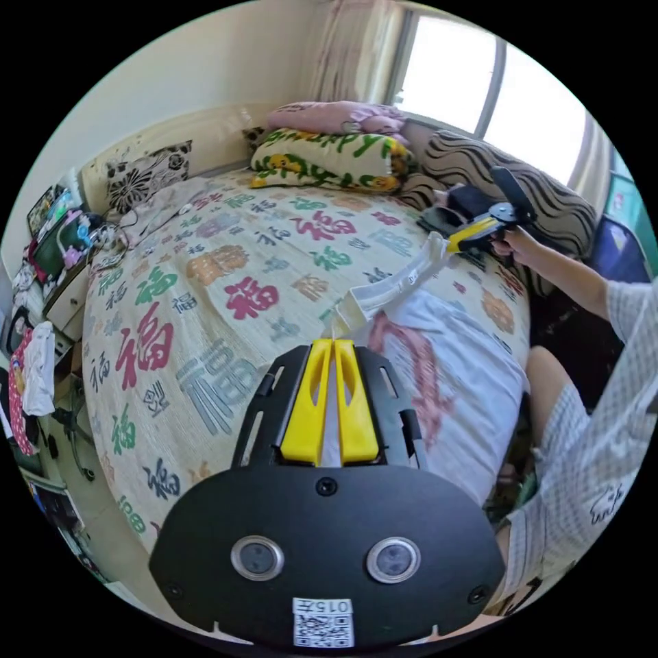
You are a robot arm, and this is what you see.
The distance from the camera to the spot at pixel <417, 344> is 20.7 inches.
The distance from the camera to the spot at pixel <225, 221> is 31.2 inches.
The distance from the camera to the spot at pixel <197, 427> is 13.7 inches.
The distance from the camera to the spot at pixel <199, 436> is 13.3 inches.
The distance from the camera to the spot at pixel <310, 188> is 43.1 inches.
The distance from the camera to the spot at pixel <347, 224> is 33.1 inches.
